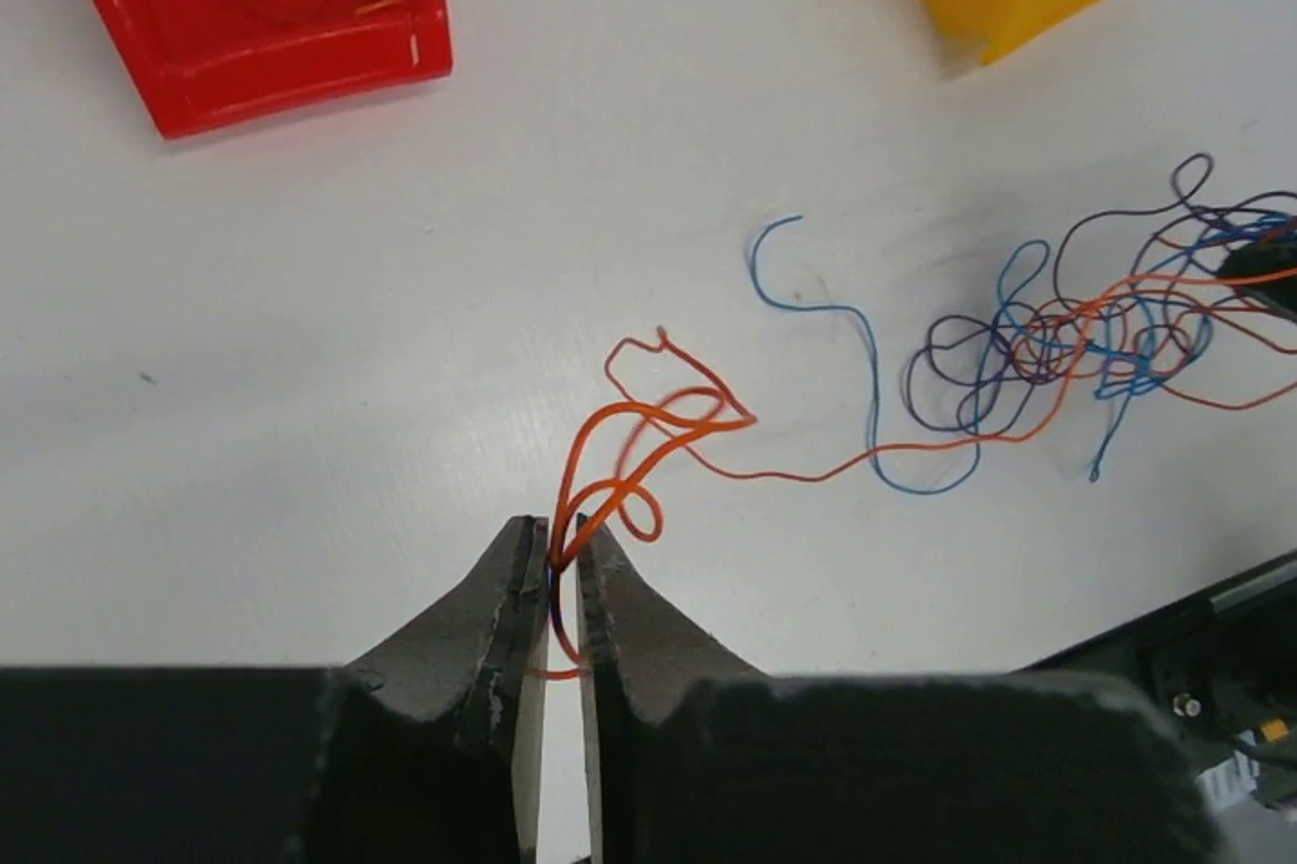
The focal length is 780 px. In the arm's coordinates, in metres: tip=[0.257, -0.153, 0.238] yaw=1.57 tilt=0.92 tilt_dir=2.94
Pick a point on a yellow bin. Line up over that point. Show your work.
Yellow bin: pixel (993, 31)
Going straight down, the gripper lands at: (440, 484)
Error right in the picture ≈ 0.264 m
Error up in the picture ≈ 0.222 m
Picture right, in the arm's axes = (cos(yaw), sin(yaw)) = (cos(1.57), sin(1.57)) = (0.001, 1.000)
Picture up, in the arm's axes = (-sin(yaw), cos(yaw)) = (-1.000, 0.001)
Move = error right × picture right + error up × picture up = 0.264 × (0.001, 1.000) + 0.222 × (-1.000, 0.001) = (-0.222, 0.264) m
New position = tip + move = (0.257, -0.153) + (-0.222, 0.264) = (0.035, 0.111) m
Length of the move = √((-0.222)² + 0.264²) = 0.345 m
Already lined up (within 0.02 m)? 0.345 ≥ 0.02, so no
